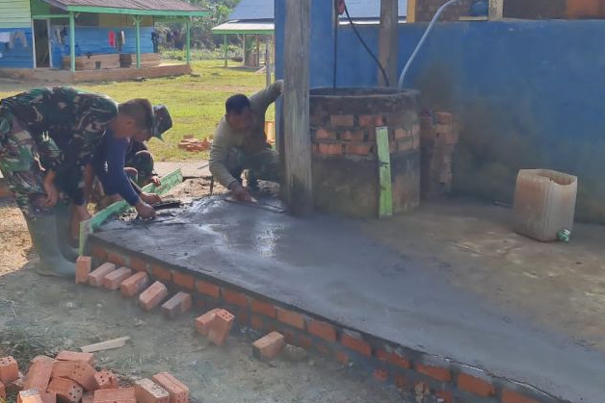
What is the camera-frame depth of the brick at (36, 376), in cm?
298.3
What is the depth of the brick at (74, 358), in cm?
309.2
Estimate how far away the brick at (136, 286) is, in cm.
400.8
